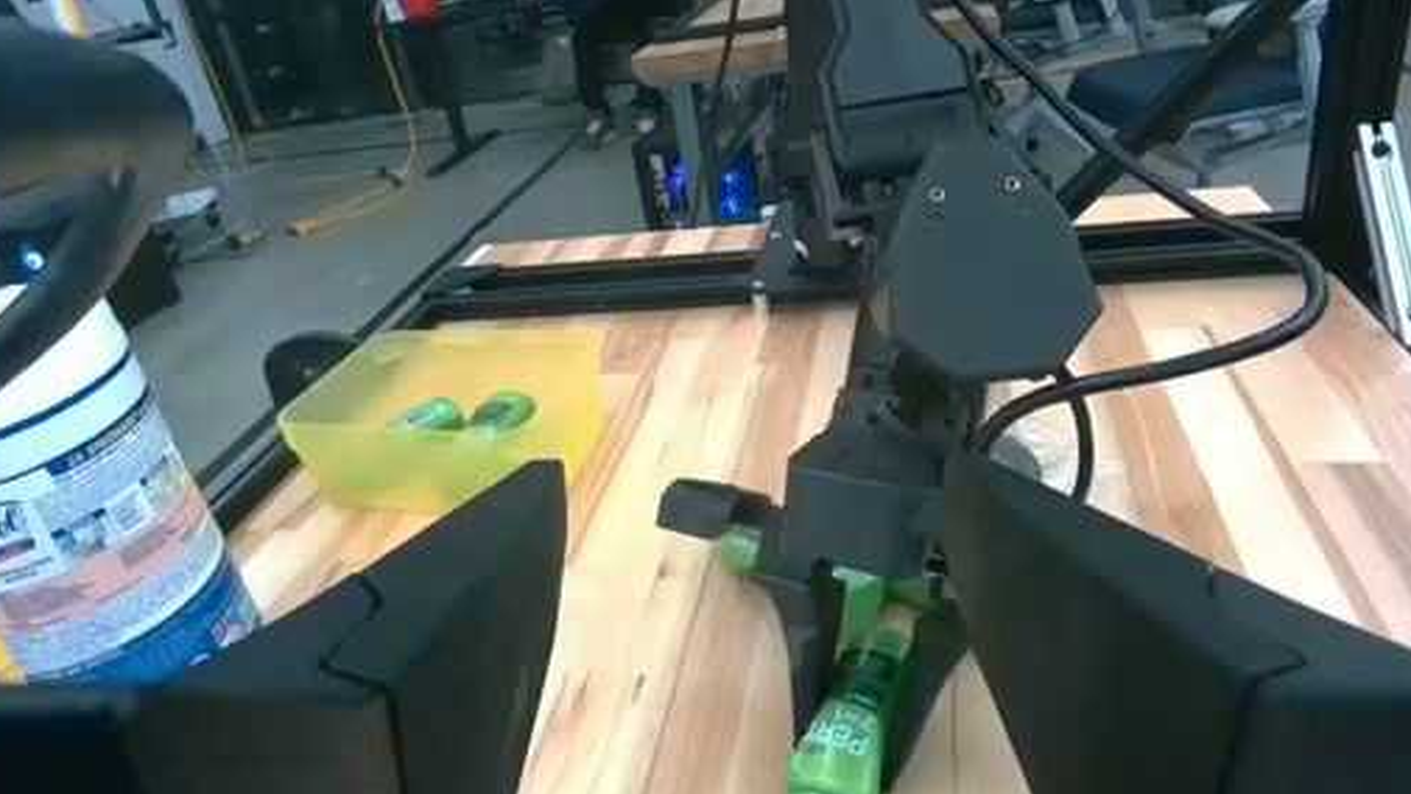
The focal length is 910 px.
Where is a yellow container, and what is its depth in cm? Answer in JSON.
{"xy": [381, 468], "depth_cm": 56.6}
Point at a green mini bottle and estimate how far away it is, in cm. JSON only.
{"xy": [834, 764], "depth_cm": 32.7}
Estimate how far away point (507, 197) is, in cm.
399.8
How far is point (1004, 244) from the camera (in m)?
0.281
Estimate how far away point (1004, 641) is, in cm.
9.0
